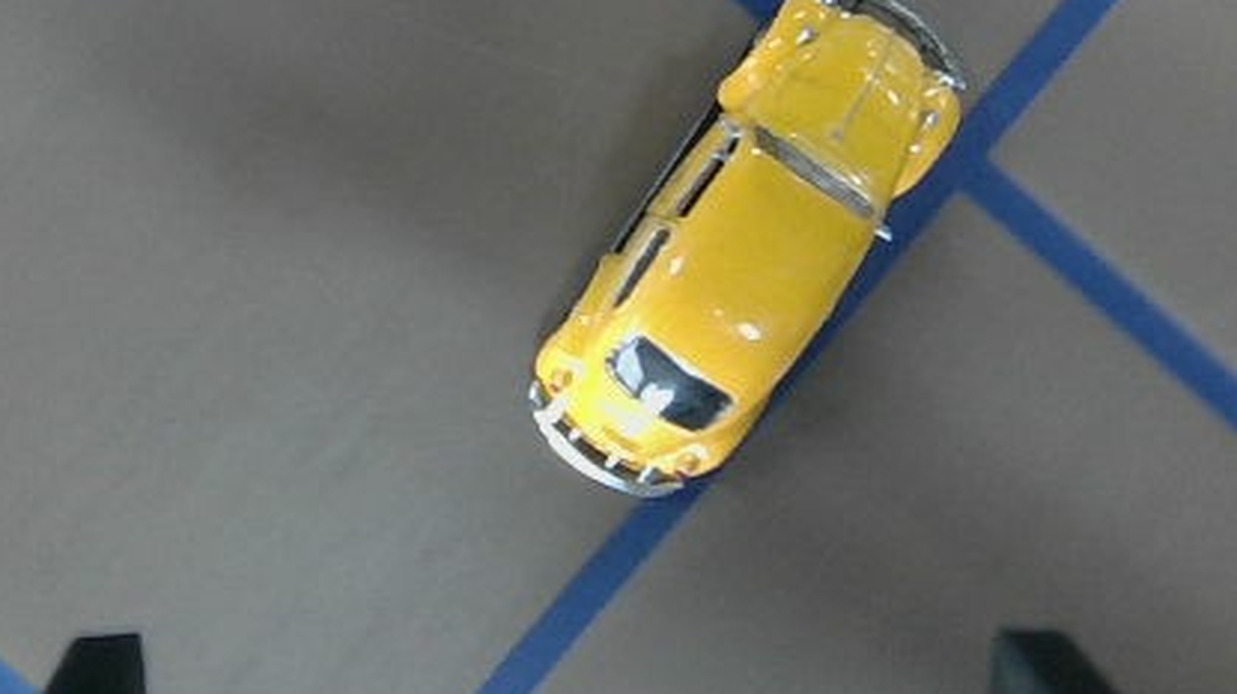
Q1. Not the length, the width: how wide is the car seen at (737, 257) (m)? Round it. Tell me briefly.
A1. The car seen at (737, 257) measures 0.05 meters across.

